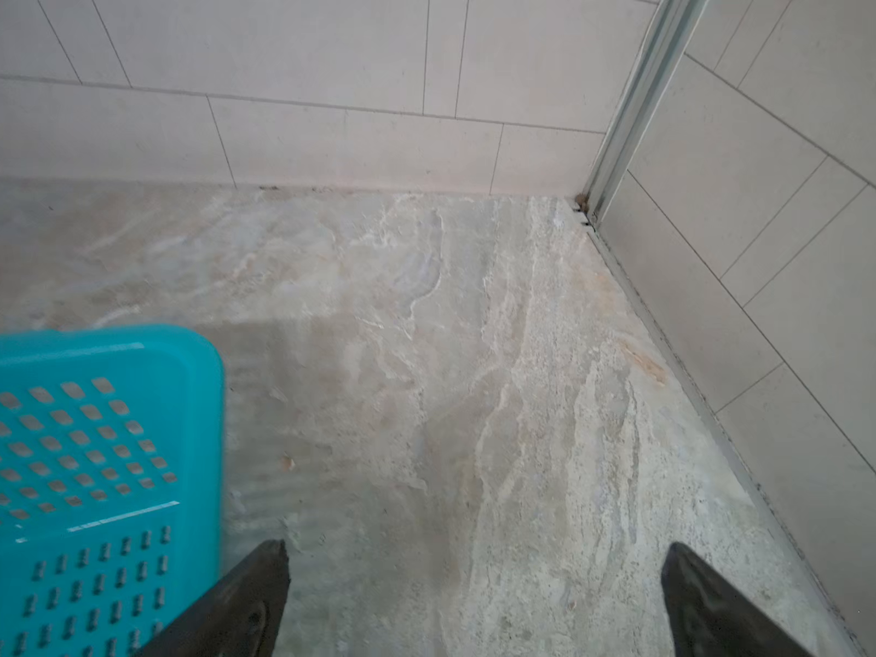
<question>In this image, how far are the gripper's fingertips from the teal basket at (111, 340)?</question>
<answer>178 millimeters.</answer>
